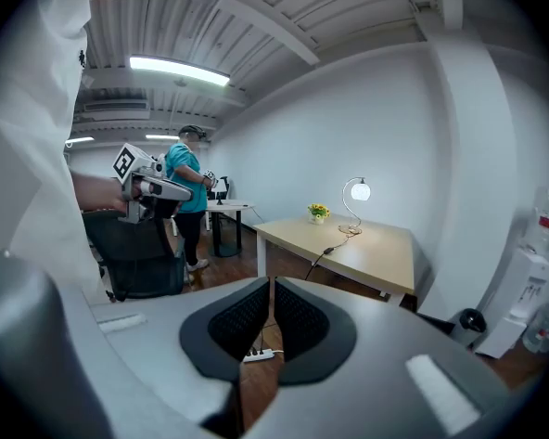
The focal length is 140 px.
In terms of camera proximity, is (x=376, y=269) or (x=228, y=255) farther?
(x=228, y=255)

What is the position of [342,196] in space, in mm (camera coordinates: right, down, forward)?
(736, -243, 1403)

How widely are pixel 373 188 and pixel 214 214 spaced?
1.89 meters

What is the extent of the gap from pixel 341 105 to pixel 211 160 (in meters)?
4.27

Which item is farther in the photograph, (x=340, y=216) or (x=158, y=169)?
(x=340, y=216)

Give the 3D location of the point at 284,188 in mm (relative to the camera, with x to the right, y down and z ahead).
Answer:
(146, -456, 2040)

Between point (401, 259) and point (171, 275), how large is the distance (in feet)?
3.98

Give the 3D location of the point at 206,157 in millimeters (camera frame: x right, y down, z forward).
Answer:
(-2440, -2185, 4397)

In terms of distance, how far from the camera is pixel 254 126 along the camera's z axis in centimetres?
236.3

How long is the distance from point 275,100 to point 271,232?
228.2cm

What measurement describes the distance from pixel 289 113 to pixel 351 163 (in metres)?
1.24

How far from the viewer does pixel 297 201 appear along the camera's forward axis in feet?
6.20

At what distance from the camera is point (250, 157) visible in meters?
2.56

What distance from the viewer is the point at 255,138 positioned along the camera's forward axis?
2.39 meters

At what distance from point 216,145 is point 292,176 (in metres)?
3.34

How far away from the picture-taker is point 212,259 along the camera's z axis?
1841mm

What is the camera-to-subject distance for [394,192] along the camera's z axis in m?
1.01

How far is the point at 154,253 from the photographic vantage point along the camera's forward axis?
600 millimetres

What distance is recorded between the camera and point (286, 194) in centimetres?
202.8

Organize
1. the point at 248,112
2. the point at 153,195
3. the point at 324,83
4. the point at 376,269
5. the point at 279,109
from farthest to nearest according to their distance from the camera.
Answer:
the point at 248,112, the point at 279,109, the point at 324,83, the point at 376,269, the point at 153,195

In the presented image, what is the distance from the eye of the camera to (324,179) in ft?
5.05

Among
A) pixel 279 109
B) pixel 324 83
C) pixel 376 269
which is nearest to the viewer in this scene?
pixel 376 269

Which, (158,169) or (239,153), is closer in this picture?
(158,169)
